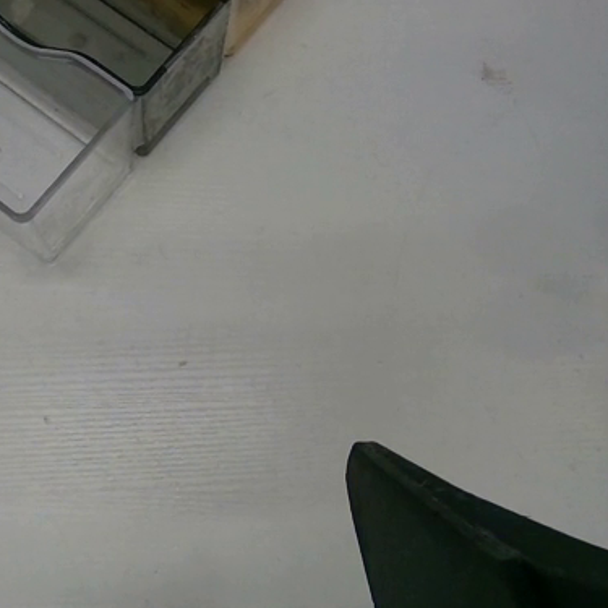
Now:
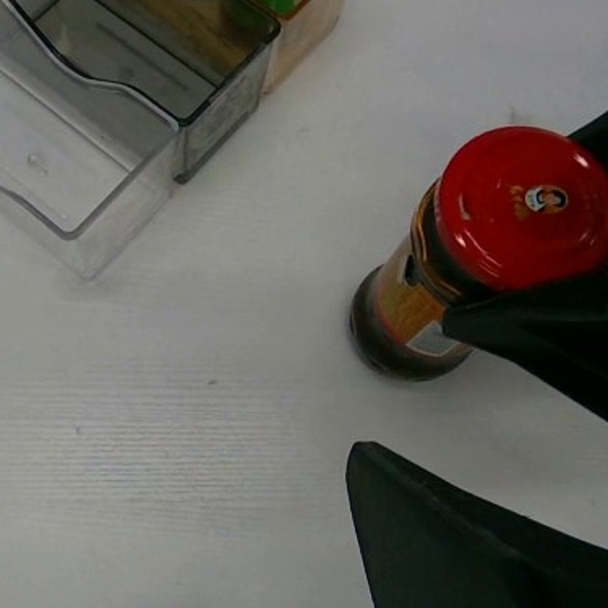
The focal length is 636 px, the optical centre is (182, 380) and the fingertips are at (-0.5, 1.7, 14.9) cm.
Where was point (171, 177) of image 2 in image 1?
[130, 149]
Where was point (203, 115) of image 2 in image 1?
[160, 83]
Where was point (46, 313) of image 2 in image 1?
[6, 299]
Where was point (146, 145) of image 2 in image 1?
[102, 116]
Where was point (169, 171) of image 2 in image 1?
[128, 142]
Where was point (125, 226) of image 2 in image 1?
[84, 203]
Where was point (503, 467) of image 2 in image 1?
[483, 437]
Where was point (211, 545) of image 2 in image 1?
[188, 531]
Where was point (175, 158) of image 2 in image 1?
[133, 129]
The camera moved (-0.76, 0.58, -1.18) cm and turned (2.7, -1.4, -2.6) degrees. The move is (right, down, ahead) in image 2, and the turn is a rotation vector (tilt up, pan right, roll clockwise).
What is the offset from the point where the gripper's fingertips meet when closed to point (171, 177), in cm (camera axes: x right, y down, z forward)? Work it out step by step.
Same point in image 1: (130, 149)
Lens distortion: small
Corrected for the turn = (130, 149) rotated by (-2.7, 1.4, 2.6) degrees = (156, 181)
Shift in x = 156 - 171 = -15 px
Pixels from centre = 156 - 182 = -26 px
Depth = (focal length × move right - pixels from centre × move ahead) / shift = (636 × (-0.76) - (-26) × (-1.18)) / (-15) = (-483.36 - 30.68) / (-15) = -514.04 / (-15) = 34.3 cm
Right of the camera = (x - centre x) × depth / focal length = (171 - 182) × 34.3 / 636 = -0.6 cm
Down from the camera = (y - centre y) × depth / focal length = (177 - 380) × 34.3 / 636 = -10.9 cm
From the fingertips = (right, down, depth) - fingertips = (-0.6, -10.9, 34.3) - (-0.5, 1.7, 14.9) = (-0.1, -12.6, 19.4) cm
Between the fingers? no
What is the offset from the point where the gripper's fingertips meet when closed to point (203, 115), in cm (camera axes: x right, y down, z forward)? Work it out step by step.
Same point in image 1: (160, 83)
Lens distortion: small
Corrected for the turn = (160, 83) rotated by (-2.7, 1.4, 2.6) degrees = (188, 118)
Shift in x = 188 - 203 = -15 px
Pixels from centre = 188 - 182 = 6 px
Depth = (focal length × move right - pixels from centre × move ahead) / shift = (636 × (-0.76) - 6 × (-1.18)) / (-15) = (-483.36 - (-7.08)) / (-15) = -476.28 / (-15) = 31.8 cm
Right of the camera = (x - centre x) × depth / focal length = (203 - 182) × 31.8 / 636 = 1.1 cm
Down from the camera = (y - centre y) × depth / focal length = (115 - 380) × 31.8 / 636 = -13.2 cm
From the fingertips = (right, down, depth) - fingertips = (1.1, -13.2, 31.8) - (-0.5, 1.7, 14.9) = (1.6, -14.9, 16.9) cm
Between the fingers? no
